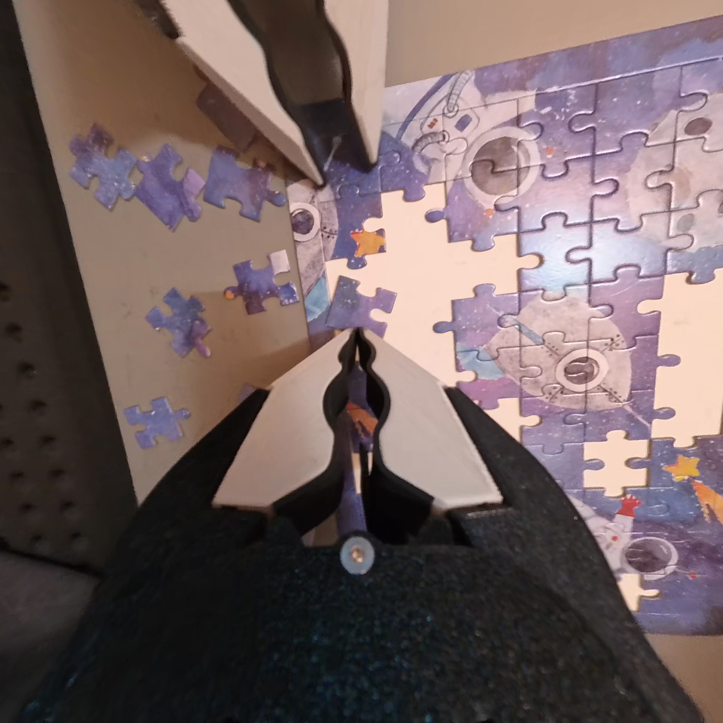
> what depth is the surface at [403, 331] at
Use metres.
0.160 metres
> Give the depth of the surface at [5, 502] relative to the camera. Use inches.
7.2 inches
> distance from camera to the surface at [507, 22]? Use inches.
5.0 inches
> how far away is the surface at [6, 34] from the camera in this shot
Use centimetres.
14.4 centimetres
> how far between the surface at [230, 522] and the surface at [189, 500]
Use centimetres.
1.1 centimetres
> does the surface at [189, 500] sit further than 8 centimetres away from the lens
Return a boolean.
False
